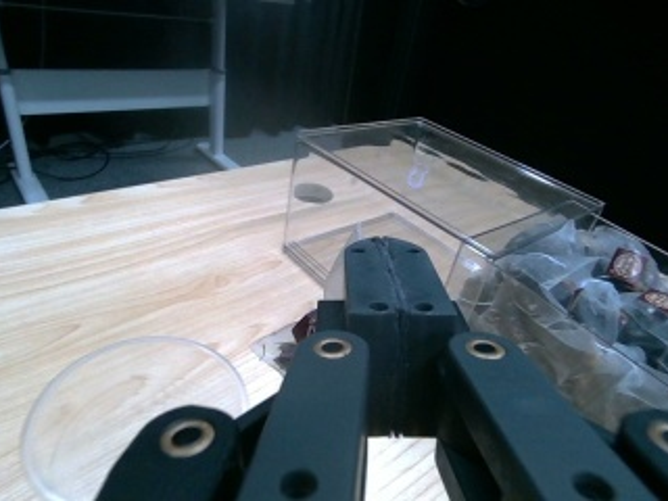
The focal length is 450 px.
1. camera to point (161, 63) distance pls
1808 millimetres.
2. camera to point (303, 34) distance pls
2168 millimetres.
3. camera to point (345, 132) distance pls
378 millimetres.
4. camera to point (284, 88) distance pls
2252 millimetres.
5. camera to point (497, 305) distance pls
267 millimetres.
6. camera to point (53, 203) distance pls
408 millimetres.
